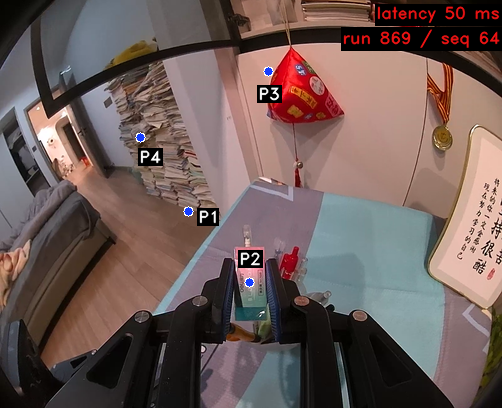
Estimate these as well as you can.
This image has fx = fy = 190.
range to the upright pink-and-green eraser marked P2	0.111 meters
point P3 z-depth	0.429 meters
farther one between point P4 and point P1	point P1
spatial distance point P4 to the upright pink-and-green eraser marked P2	1.264 meters
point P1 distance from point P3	1.067 meters
